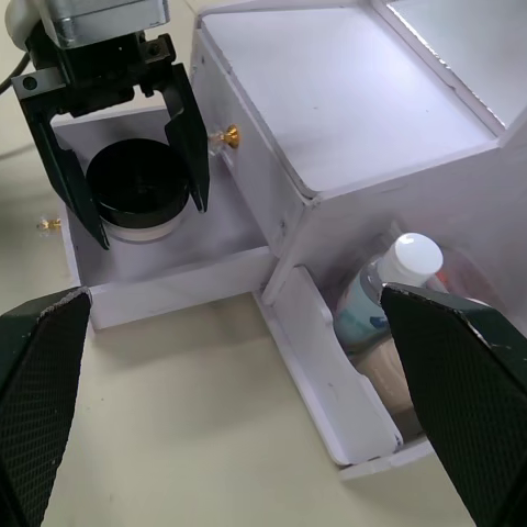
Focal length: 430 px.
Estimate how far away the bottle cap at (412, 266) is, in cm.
18.3
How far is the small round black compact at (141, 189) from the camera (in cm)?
29.9
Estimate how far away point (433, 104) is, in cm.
25.1
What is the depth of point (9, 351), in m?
0.07
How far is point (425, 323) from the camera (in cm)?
8.5
